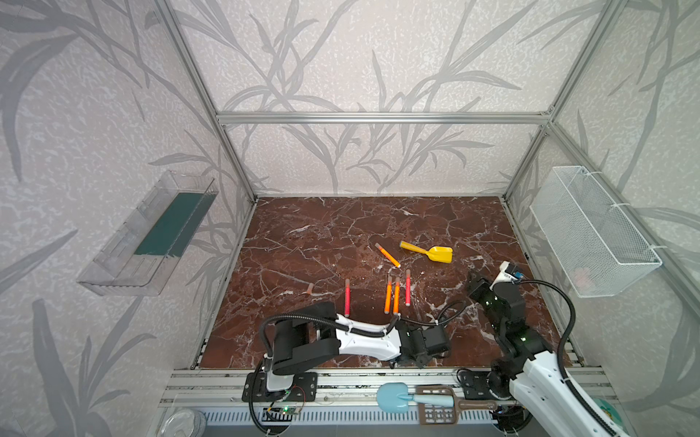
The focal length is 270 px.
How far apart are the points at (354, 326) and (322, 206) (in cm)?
76.8
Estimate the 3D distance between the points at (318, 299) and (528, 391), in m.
0.630
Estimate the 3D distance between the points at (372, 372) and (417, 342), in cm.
24.7
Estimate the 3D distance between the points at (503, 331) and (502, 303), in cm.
6.4
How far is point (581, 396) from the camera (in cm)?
48.7
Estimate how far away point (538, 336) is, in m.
0.595
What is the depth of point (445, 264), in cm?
100.7
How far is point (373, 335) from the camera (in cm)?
52.4
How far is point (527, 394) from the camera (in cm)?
59.8
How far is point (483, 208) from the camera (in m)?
1.199
